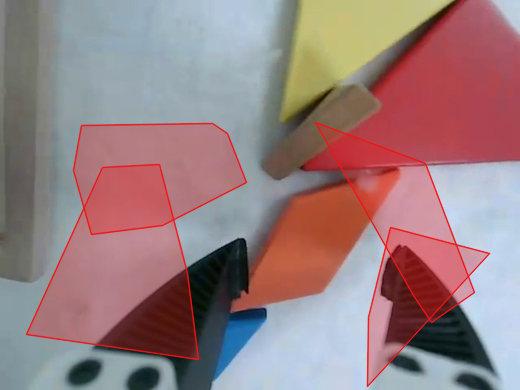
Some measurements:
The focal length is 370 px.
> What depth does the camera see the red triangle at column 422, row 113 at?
around 111 mm
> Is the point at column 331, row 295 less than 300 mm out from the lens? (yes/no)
yes
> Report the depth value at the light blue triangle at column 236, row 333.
around 139 mm
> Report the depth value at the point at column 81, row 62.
around 117 mm
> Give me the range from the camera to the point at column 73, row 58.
around 116 mm
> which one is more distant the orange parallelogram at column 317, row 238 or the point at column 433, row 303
the orange parallelogram at column 317, row 238
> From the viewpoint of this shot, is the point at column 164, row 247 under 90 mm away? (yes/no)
no
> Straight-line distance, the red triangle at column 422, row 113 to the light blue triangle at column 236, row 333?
around 100 mm
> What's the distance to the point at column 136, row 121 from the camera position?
around 122 mm
